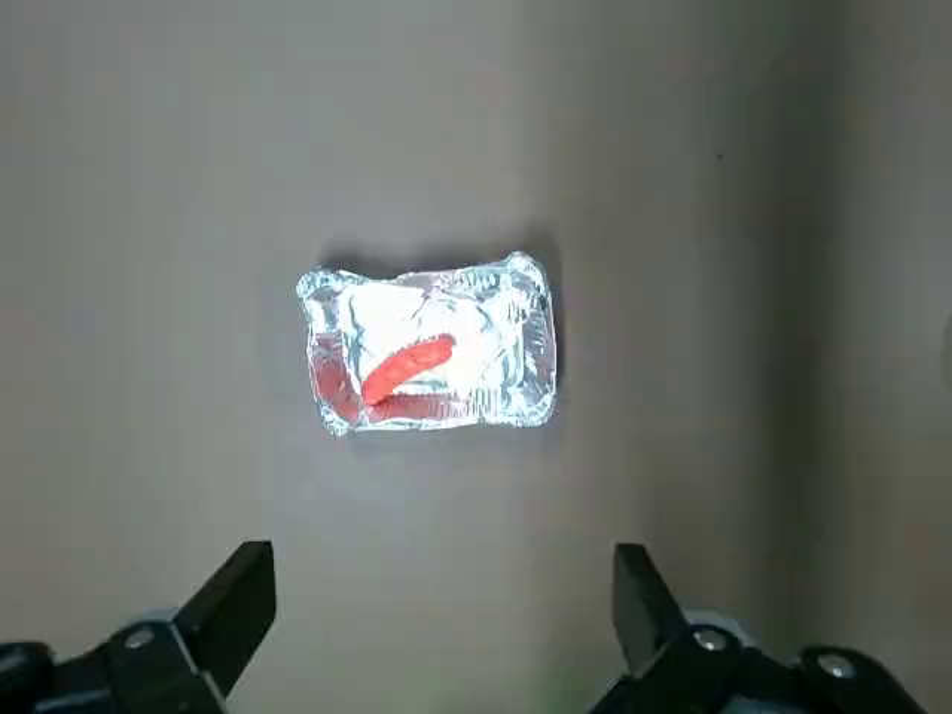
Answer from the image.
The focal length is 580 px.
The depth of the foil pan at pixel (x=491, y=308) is 54.3 centimeters.
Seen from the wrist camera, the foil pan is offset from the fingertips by 1.4 centimeters right.
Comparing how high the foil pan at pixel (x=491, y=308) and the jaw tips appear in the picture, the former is higher.
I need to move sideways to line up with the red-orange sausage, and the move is 5.0 centimeters left.
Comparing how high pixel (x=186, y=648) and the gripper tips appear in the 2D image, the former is lower.
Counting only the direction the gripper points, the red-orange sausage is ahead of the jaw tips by 39.9 centimeters.
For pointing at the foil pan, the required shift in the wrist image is up.
